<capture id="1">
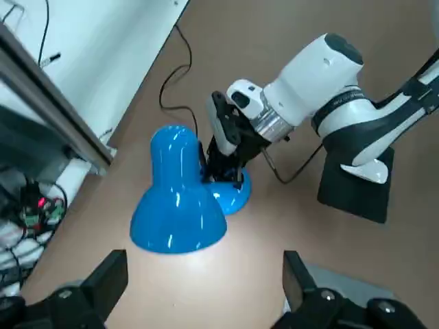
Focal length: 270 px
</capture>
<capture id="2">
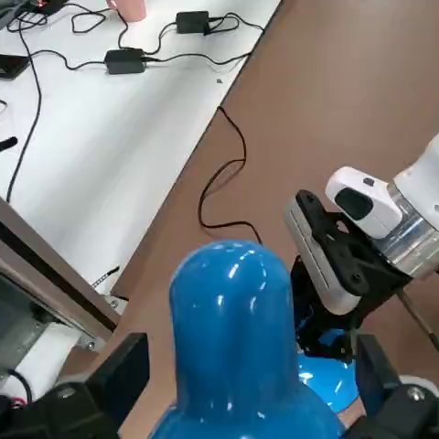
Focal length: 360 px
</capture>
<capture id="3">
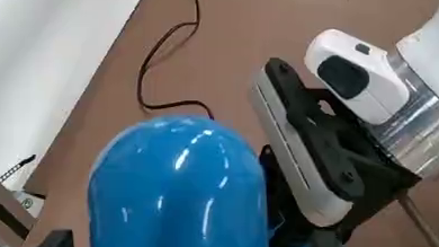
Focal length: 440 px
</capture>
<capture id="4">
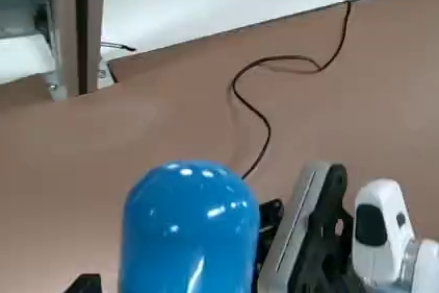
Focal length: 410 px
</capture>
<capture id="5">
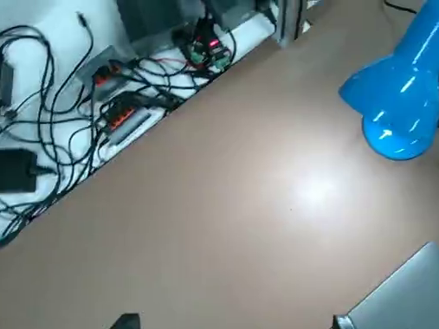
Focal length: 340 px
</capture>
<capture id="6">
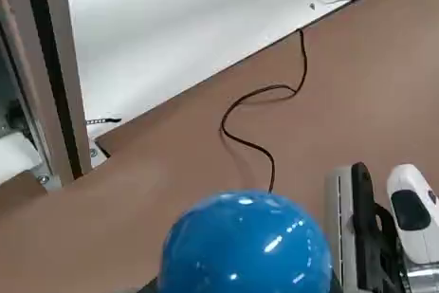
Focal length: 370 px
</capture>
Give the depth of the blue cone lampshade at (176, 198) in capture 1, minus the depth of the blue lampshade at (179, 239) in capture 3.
6.7 in
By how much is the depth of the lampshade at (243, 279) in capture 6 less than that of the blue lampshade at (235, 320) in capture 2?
1.4 in
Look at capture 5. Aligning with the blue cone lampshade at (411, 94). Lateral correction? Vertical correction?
Right 6.2 in, up 5.6 in
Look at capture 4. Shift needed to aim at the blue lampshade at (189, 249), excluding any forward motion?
Left 0.4 in, up 0.8 in
